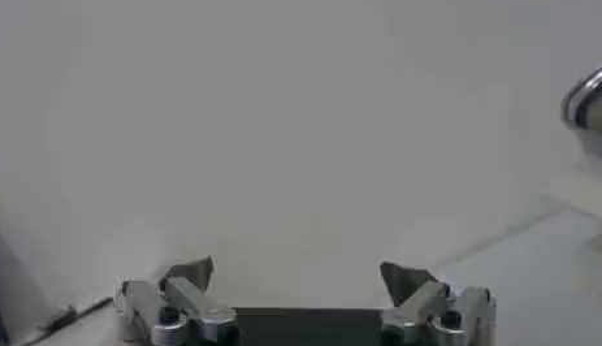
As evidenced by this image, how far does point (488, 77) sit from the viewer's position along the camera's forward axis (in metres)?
0.591

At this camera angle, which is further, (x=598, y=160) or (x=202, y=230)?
(x=202, y=230)

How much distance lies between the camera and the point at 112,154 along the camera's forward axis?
628 millimetres

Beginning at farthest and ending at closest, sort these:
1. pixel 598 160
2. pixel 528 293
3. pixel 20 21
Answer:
pixel 20 21, pixel 528 293, pixel 598 160

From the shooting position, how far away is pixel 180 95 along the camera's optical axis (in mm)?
604

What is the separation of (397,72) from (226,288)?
41.6 cm

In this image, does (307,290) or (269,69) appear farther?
(307,290)

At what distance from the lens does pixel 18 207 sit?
65.4cm

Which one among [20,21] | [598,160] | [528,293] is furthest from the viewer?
[20,21]

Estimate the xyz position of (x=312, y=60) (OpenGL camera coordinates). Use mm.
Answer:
(15, 155, -588)

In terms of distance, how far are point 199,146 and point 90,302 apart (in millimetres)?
282

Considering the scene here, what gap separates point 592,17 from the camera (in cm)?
56.9

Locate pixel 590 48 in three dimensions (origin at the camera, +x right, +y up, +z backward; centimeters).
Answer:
(38.1, 16.4, -58.0)

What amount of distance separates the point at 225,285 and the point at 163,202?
0.541ft

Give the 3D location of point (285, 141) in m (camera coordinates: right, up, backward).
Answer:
(-0.024, 0.046, -0.618)

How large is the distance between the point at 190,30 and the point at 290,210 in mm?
294

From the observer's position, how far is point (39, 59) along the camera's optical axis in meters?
0.595

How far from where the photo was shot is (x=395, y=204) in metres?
0.638

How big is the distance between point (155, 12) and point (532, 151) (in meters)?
0.559

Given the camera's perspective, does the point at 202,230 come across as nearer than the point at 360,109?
No

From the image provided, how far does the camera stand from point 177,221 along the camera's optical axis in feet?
2.144

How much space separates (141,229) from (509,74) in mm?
579

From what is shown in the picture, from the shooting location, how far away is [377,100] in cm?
60.1
